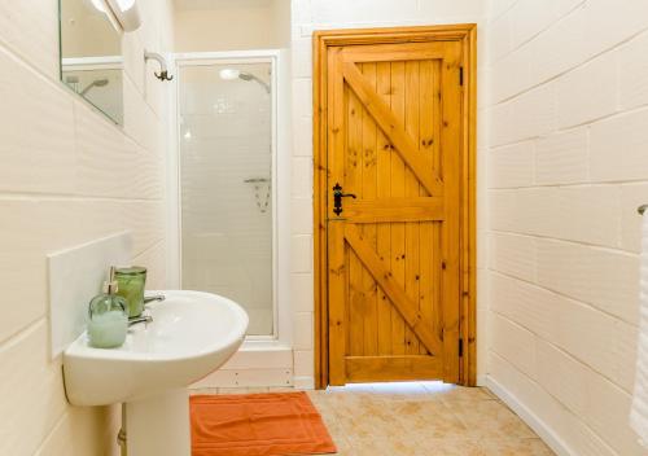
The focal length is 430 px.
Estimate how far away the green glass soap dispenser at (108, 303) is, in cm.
108.6
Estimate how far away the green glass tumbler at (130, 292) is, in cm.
135.8
